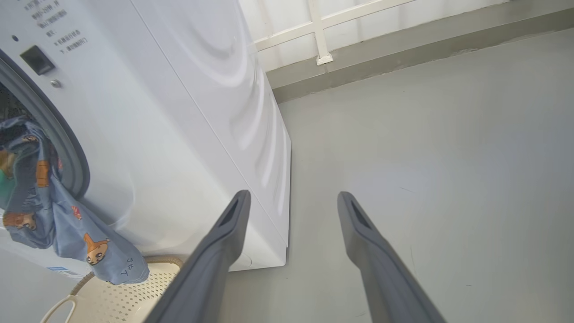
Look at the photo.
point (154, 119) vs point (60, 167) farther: point (60, 167)
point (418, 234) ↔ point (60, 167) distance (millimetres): 557
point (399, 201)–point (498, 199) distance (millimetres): 159
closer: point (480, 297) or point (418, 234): point (480, 297)
